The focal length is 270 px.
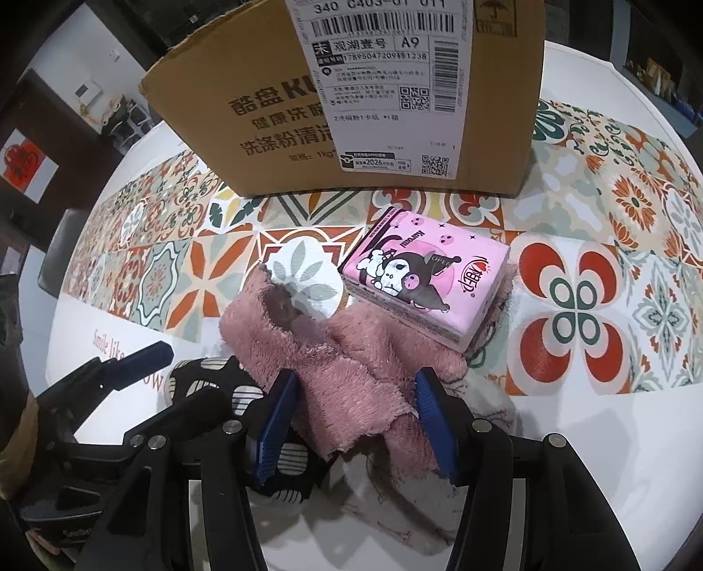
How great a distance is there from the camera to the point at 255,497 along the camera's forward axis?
0.296ft

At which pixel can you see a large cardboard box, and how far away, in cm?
[352,110], 11.3 cm

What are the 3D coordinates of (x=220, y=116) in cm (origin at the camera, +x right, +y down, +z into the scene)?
(-8.2, -11.3, 12.0)

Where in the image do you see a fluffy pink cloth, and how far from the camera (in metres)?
(352,374), 0.106 metres

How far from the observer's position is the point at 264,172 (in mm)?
174

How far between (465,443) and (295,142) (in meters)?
0.172

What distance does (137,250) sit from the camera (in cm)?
27.0

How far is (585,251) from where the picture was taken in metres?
0.122

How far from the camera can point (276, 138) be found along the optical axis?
0.457 feet

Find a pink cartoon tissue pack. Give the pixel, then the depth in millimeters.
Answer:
(422, 272), 112 millimeters

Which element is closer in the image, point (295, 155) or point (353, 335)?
point (353, 335)

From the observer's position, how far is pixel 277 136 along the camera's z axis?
137 mm

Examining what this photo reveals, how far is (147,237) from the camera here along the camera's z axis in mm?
268

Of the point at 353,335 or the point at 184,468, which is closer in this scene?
the point at 184,468

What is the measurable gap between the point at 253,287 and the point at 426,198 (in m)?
0.120

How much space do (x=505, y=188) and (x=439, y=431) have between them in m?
0.144

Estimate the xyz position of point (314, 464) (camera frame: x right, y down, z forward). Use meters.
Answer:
(-0.020, 0.077, 0.111)

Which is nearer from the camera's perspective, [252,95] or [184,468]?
[184,468]

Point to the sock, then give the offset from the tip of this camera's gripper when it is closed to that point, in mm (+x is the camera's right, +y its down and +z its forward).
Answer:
[207, 374], offset (-77, 0, -9)

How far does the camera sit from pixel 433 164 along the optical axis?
138 millimetres

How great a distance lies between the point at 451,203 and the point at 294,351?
0.427 ft
